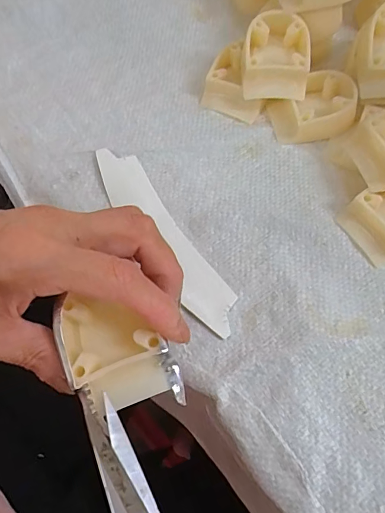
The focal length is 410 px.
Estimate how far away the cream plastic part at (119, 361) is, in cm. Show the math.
Endpoints: (61, 362), (177, 363)
Physical size ≈ 5.2 cm
Size in pixels = √((177 - 61)² + (363 - 362)²) = 116 px
Distance = focal length · physical size / size in pixels = 410 · 5.2 / 116 = 18.4 cm
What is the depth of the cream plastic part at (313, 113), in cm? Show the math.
Endpoints: (265, 105), (357, 105)
Physical size ≈ 6.8 cm
Size in pixels = 357 - 265 = 92 px
Distance = focal length · physical size / size in pixels = 410 · 6.8 / 92 = 30.3 cm
